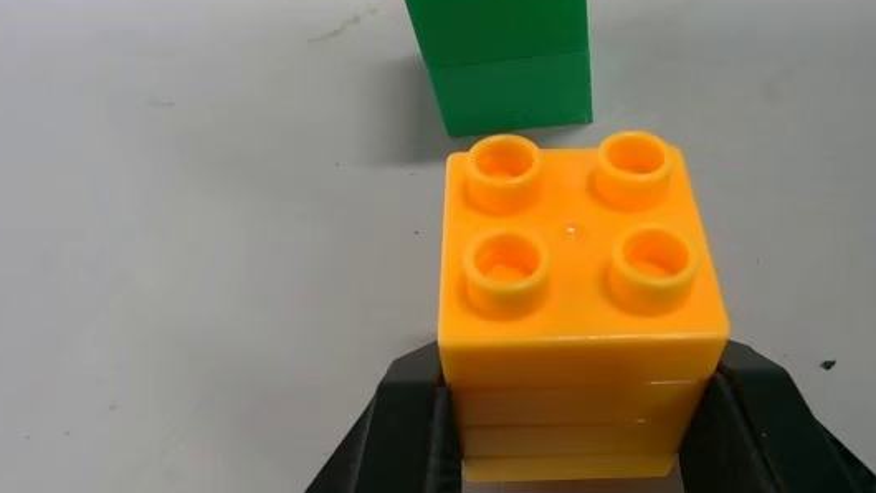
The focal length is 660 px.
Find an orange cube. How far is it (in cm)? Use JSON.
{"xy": [580, 306], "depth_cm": 7.6}
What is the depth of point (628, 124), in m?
0.14
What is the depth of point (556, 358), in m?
0.08
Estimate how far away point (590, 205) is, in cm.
8.5
